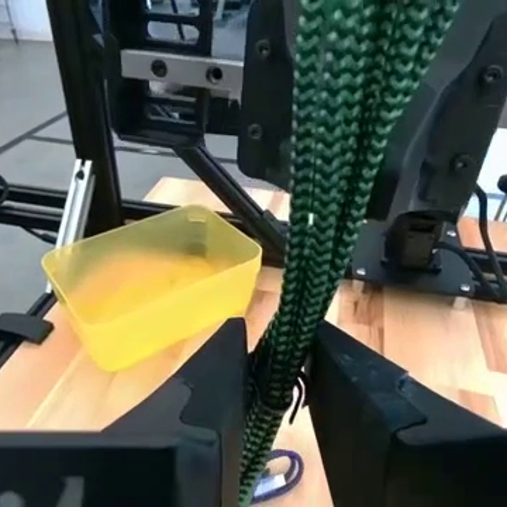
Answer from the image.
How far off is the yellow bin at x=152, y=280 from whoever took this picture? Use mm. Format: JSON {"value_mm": 502}
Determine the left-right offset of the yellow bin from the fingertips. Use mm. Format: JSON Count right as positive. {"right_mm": -104}
